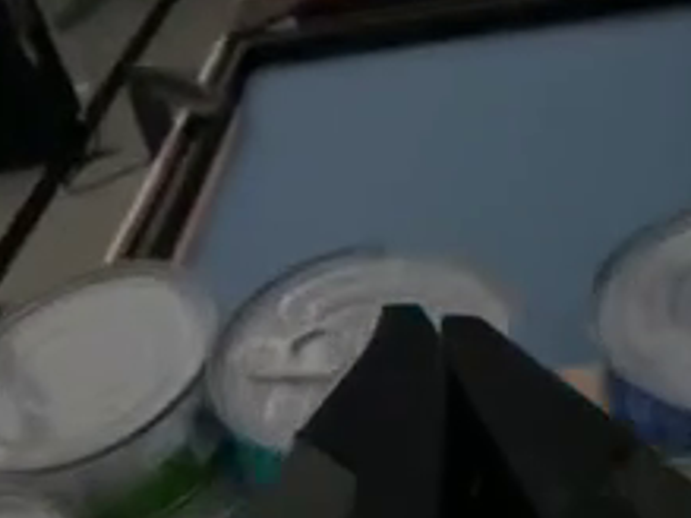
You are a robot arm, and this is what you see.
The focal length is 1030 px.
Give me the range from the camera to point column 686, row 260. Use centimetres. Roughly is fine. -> It's 28cm away.
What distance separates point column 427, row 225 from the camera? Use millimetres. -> Roughly 500mm.
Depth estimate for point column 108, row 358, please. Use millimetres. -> Roughly 308mm.
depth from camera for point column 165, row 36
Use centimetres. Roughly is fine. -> Maybe 277cm.
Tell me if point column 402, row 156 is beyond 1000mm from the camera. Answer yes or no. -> no
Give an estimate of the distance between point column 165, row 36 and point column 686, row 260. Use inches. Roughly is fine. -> Just about 103in.
